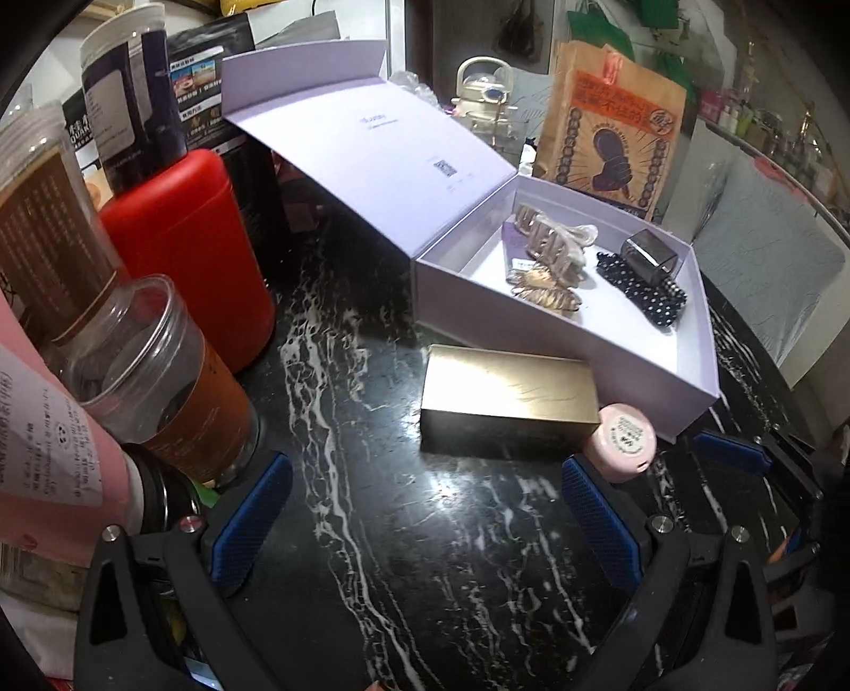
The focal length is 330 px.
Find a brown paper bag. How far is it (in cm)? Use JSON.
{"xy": [611, 123], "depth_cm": 23.4}
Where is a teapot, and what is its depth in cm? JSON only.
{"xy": [486, 101], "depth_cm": 36.2}
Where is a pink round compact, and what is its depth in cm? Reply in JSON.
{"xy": [622, 439], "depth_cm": 16.0}
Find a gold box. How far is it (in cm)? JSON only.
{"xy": [508, 386], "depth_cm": 16.7}
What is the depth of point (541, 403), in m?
0.160
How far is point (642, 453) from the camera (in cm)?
15.4
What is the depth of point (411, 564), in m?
0.144
